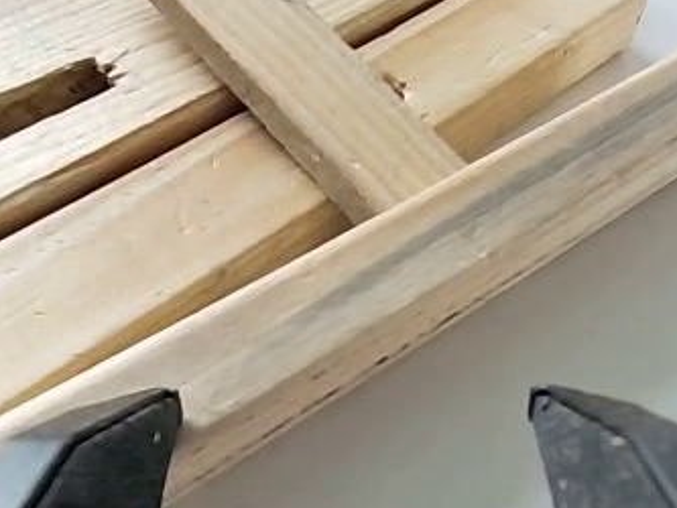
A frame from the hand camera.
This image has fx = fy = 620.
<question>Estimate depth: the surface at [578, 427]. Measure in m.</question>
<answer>0.077 m</answer>
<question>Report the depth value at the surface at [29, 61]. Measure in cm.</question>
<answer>15.7 cm</answer>
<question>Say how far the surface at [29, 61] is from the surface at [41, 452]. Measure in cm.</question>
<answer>11.7 cm</answer>
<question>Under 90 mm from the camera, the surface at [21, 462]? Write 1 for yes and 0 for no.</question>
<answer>1</answer>
